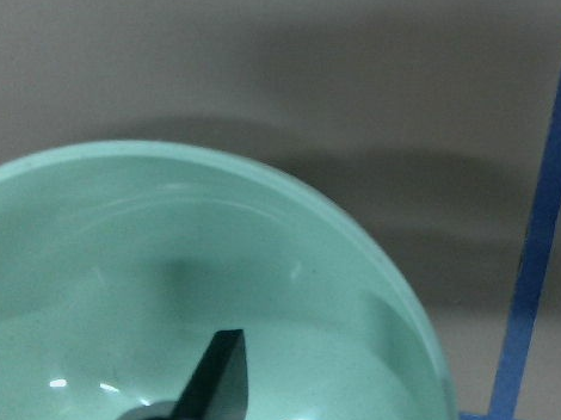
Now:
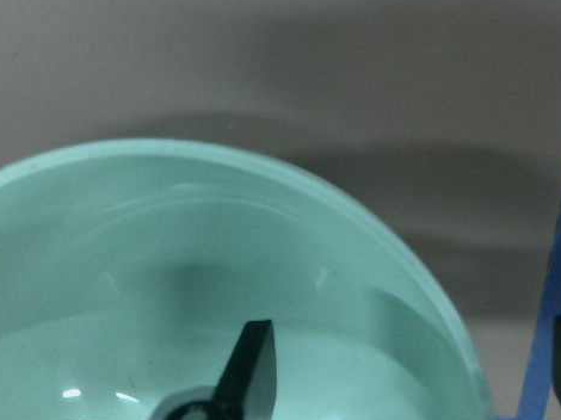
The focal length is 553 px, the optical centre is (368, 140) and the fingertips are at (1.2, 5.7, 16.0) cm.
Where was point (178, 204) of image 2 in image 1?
[166, 203]
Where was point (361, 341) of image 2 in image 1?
[339, 337]
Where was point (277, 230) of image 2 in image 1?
[260, 231]
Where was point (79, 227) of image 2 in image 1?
[70, 223]
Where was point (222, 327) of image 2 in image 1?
[206, 323]
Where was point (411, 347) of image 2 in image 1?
[387, 345]
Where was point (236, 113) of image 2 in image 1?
[224, 118]
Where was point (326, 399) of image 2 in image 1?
[304, 393]
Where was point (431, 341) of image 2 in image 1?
[405, 341]
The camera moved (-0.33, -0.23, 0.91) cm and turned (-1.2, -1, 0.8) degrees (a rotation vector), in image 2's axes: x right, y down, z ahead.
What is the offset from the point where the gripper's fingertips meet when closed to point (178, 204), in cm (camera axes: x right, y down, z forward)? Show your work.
Same point in image 1: (166, 203)
Lens distortion: small
Corrected for the turn = (166, 203) rotated by (1.2, 1, -0.8) degrees = (178, 194)
Shift in y = 194 - 204 = -10 px
Pixels from centre = 194 - 140 = 54 px
Depth = (focal length · move down - pixels from centre · move ahead) / shift = (553 · (-0.23) - 54 · 0.91) / (-10) = (-127.19 - 49.14) / (-10) = -176.33 / (-10) = 17.6 cm
Right of the camera = (x - centre x) · depth / focal length = (178 - 368) · 17.6 / 553 = -6.0 cm
Down from the camera = (y - centre y) · depth / focal length = (204 - 140) · 17.6 / 553 = 2.0 cm
Offset = (right, down, depth) - fingertips = (-6.0, 2.0, 17.6) - (1.2, 5.7, 16.0) = (-7.2, -3.7, 1.6) cm
Between the fingers? no
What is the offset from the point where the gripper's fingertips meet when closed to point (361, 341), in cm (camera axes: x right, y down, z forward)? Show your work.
Same point in image 1: (339, 337)
Lens distortion: small
Corrected for the turn = (339, 337) rotated by (1.2, 1, -0.8) degrees = (351, 324)
Shift in y = 324 - 341 = -17 px
Pixels from centre = 324 - 140 = 184 px
Depth = (focal length · move down - pixels from centre · move ahead) / shift = (553 · (-0.23) - 184 · 0.91) / (-17) = (-127.19 - 167.44) / (-17) = -294.63 / (-17) = 17.3 cm
Right of the camera = (x - centre x) · depth / focal length = (361 - 368) · 17.3 / 553 = -0.2 cm
Down from the camera = (y - centre y) · depth / focal length = (341 - 140) · 17.3 / 553 = 6.3 cm
Offset = (right, down, depth) - fingertips = (-0.2, 6.3, 17.3) - (1.2, 5.7, 16.0) = (-1.4, 0.6, 1.3) cm
Between the fingers? maybe
